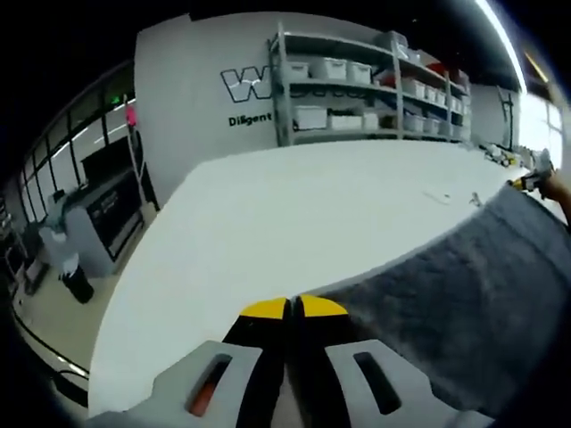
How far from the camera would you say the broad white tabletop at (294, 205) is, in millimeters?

259

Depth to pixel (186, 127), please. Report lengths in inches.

72.3

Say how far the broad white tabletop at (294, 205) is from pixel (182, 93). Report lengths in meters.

2.321

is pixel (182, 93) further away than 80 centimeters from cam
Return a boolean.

True

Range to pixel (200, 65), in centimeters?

154.7

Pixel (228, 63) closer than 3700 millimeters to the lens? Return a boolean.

True

